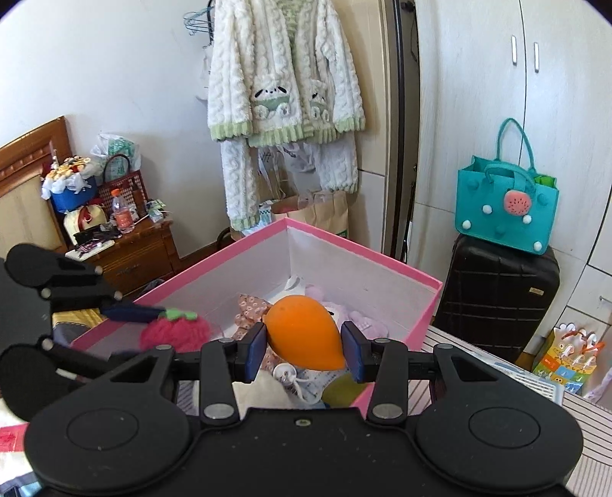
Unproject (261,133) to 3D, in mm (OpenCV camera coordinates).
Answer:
(-124, -398, 799)

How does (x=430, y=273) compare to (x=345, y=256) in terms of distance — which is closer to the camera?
(x=345, y=256)

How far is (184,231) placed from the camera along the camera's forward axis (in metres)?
1.385

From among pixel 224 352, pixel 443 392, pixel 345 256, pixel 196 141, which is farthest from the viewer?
pixel 196 141

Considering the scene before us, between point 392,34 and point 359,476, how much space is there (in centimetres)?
119.1

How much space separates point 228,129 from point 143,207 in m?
0.504

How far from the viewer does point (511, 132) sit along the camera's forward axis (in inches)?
23.39

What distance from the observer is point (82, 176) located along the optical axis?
771mm

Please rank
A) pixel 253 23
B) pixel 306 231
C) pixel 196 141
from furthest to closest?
pixel 196 141, pixel 253 23, pixel 306 231

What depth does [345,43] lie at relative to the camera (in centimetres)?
75.9

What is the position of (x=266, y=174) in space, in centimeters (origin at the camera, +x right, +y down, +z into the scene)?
(-18.1, -45.8, 139.1)

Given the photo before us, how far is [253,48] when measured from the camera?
64.6 centimetres

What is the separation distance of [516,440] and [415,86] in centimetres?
106.7

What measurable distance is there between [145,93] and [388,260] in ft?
4.221

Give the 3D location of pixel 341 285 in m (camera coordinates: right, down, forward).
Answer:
(0.043, 0.023, 0.316)

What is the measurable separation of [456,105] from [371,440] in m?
0.919

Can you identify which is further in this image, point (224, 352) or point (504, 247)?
point (504, 247)

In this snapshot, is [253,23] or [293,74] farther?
[293,74]

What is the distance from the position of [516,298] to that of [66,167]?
60.29 inches

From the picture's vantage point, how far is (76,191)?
2.520 feet

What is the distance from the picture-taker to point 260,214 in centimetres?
111.3

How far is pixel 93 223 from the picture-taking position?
86.6 cm

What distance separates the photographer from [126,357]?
0.149m
